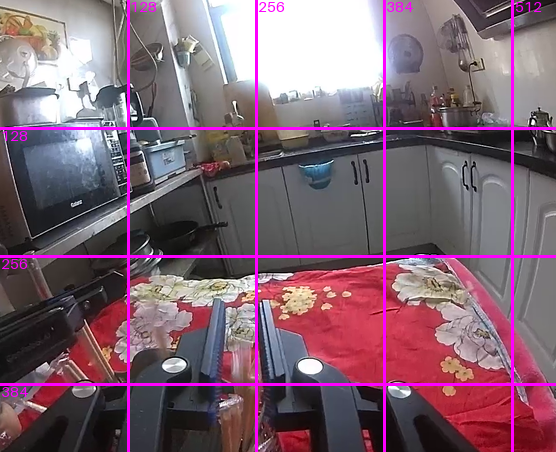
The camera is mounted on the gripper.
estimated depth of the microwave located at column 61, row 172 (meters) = 0.57
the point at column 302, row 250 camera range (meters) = 1.68
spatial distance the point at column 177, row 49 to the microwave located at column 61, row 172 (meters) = 1.50
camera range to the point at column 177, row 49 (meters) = 1.63
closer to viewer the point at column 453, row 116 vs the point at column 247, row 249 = point at column 453, row 116
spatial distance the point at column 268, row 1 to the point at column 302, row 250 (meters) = 1.88
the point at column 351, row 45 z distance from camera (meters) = 1.81
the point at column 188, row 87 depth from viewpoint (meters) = 1.79
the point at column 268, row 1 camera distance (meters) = 1.78
